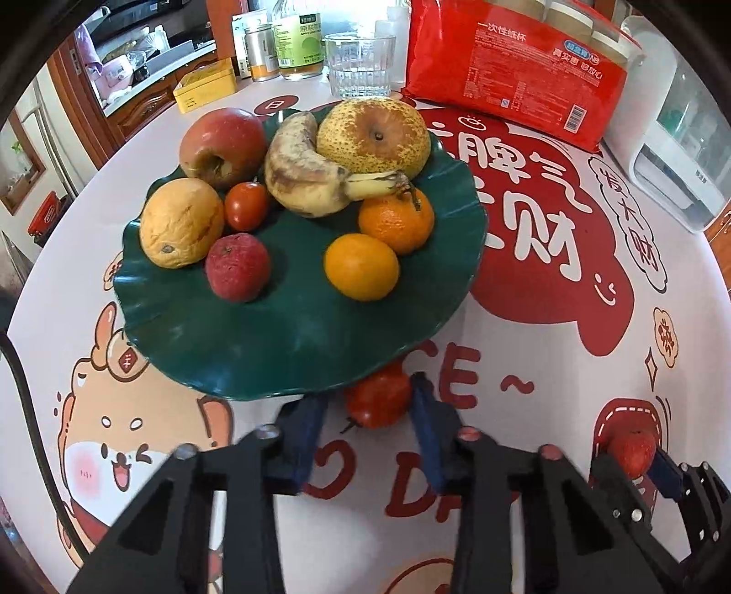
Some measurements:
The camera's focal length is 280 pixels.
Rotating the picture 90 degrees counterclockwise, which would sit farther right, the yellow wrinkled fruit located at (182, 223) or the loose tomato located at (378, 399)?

the loose tomato

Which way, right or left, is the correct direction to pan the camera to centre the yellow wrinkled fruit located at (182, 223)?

left

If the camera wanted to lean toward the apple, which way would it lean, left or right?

left

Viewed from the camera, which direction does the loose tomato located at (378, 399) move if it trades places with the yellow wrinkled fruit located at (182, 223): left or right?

left

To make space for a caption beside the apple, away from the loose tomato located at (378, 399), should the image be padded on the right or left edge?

left

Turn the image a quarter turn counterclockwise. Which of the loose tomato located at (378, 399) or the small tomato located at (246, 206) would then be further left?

the small tomato

